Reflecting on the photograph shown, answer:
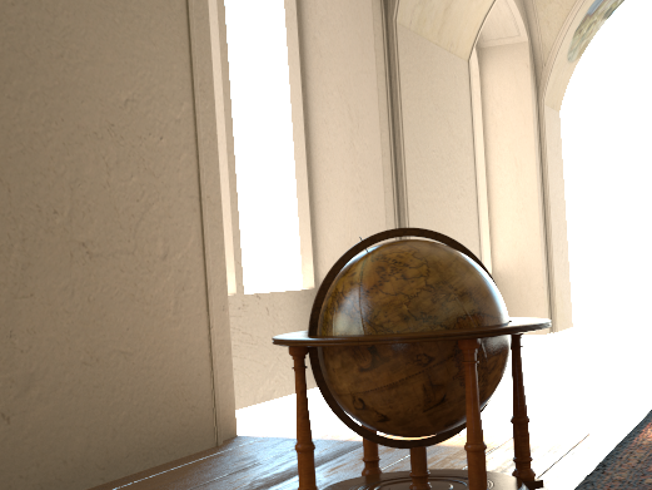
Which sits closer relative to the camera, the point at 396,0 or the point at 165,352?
the point at 165,352

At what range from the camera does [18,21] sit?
676 centimetres

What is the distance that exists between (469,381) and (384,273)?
0.60 metres

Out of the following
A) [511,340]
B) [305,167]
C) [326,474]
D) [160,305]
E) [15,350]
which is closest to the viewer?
[511,340]

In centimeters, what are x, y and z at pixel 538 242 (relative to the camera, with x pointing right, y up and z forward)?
(381, 4, 1984)

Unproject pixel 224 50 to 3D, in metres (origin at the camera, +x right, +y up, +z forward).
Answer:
(-1.02, 1.95, 11.29)

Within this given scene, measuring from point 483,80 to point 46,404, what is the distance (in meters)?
14.8

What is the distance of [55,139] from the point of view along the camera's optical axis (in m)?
7.00

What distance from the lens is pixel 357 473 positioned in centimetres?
693

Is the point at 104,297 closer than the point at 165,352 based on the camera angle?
Yes

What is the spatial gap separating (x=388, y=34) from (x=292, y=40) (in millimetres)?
1124

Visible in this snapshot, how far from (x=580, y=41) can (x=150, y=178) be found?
14.6m

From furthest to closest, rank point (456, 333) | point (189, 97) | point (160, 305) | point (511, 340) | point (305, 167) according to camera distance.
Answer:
point (305, 167), point (189, 97), point (160, 305), point (511, 340), point (456, 333)

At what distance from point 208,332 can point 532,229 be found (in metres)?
12.3

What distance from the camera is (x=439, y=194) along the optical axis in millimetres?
14231

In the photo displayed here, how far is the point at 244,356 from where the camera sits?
36.7 ft

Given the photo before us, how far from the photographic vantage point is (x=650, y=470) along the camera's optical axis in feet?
20.5

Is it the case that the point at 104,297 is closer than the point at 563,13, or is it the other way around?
the point at 104,297

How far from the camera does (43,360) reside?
264 inches

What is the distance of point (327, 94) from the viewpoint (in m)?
12.9

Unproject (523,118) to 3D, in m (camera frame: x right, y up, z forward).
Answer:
(3.54, 2.25, 19.97)

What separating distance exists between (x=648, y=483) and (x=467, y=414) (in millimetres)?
1837

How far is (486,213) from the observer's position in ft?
66.1
